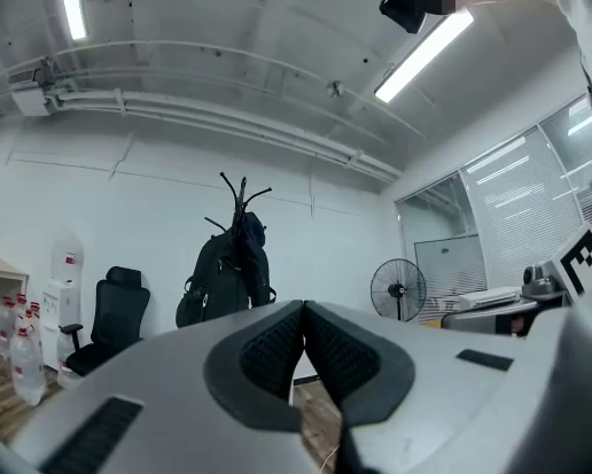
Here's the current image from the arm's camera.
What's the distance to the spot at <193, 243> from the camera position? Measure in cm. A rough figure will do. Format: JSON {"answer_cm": 155}
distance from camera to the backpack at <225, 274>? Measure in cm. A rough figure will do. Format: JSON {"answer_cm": 61}
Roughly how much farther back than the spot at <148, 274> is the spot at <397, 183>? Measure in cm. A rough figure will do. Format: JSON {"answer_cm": 108}
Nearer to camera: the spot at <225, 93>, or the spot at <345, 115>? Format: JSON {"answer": "spot at <225, 93>"}
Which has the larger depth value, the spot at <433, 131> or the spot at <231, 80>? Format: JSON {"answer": "spot at <433, 131>"}
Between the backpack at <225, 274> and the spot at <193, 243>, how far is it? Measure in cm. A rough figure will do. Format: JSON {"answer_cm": 120}
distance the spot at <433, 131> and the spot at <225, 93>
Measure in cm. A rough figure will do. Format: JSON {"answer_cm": 303}
